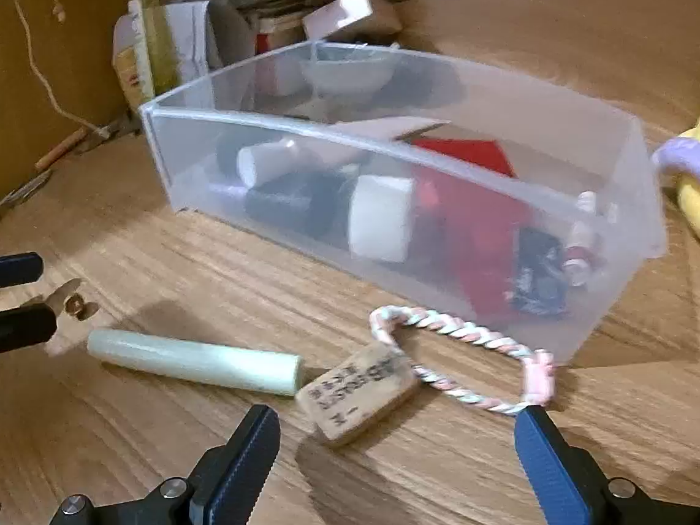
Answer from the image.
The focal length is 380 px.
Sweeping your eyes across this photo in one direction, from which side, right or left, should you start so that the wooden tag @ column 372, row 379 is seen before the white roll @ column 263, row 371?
Right.

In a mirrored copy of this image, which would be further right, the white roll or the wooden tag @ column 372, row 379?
The white roll.

